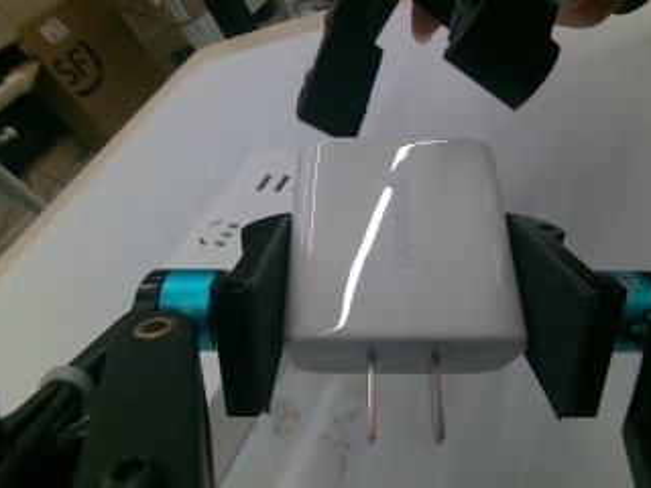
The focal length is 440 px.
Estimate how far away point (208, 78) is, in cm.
52.5
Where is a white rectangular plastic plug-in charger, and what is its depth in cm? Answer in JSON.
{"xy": [403, 295], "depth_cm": 8.1}
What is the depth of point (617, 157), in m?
0.215
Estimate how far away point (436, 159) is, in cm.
9.7
